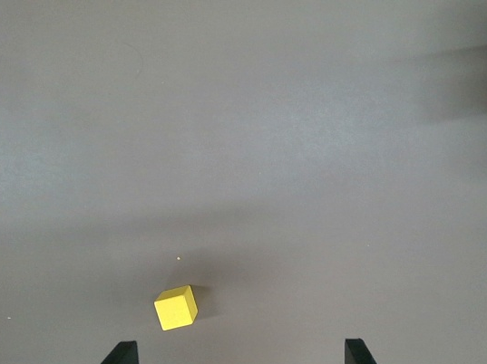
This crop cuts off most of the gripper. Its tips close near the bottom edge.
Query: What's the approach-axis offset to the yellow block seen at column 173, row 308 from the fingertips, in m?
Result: 0.356 m
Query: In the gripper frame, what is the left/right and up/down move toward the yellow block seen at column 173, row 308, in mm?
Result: 124 mm left, 118 mm down
